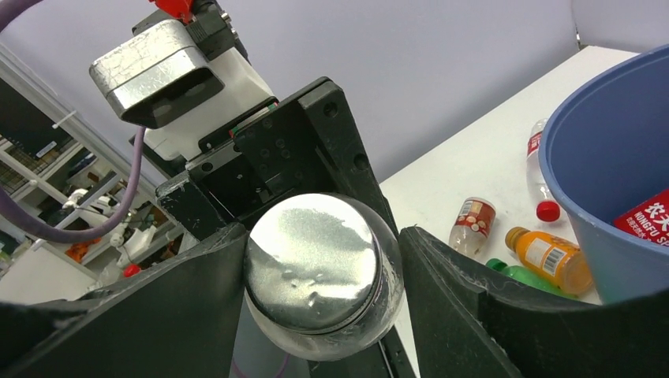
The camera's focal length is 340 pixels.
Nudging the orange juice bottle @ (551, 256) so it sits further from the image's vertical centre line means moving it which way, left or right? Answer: Right.
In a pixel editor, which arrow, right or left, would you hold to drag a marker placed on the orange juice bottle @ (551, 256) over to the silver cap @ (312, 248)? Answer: Left.
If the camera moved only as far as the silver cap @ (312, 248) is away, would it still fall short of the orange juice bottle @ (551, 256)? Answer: Yes.
